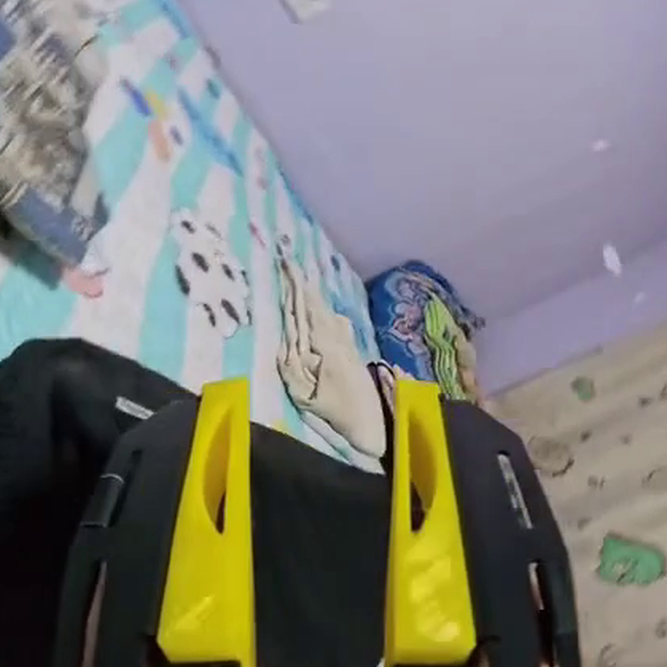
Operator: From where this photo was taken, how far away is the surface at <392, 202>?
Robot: Roughly 192.7cm.
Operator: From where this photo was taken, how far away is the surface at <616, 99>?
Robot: Roughly 165.9cm.
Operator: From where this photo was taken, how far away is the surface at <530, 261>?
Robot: Roughly 228.4cm.
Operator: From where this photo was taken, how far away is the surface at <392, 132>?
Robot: Roughly 170.3cm.
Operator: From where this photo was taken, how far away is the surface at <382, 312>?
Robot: Roughly 196.9cm.
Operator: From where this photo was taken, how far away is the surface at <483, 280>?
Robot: Roughly 232.4cm.
